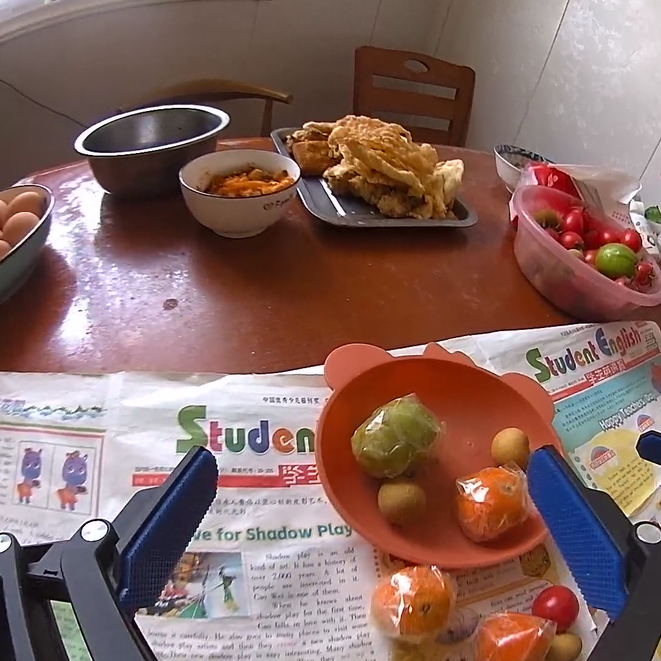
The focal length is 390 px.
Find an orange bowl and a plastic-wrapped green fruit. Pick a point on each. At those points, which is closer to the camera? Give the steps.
Orange bowl: at (476, 402), depth ≈ 25.6 cm
Plastic-wrapped green fruit: at (400, 431), depth ≈ 19.4 cm
Compare the depths: 19.4 < 25.6
Answer: plastic-wrapped green fruit
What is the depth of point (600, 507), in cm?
7.6
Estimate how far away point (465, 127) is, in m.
1.09
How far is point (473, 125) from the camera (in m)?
1.08
